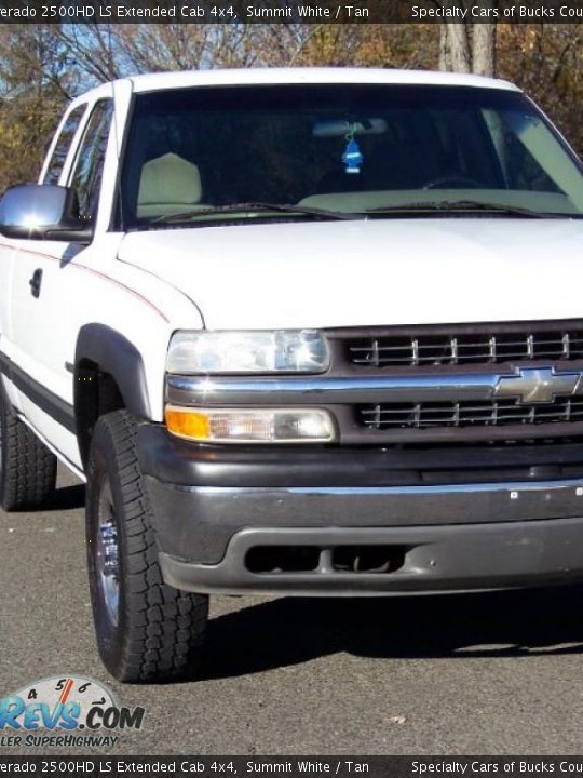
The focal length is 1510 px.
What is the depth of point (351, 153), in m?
5.688
